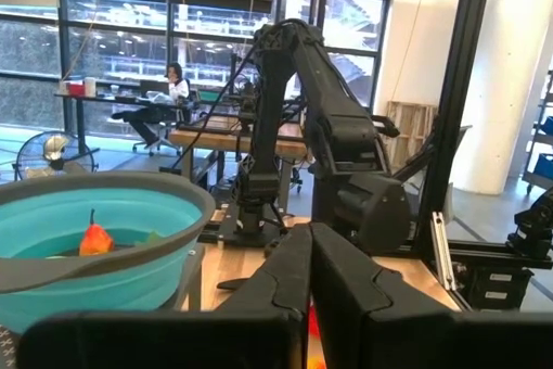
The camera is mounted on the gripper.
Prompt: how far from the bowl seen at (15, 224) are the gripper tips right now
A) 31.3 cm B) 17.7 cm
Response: A)

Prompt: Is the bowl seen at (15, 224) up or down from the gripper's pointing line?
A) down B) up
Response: A)

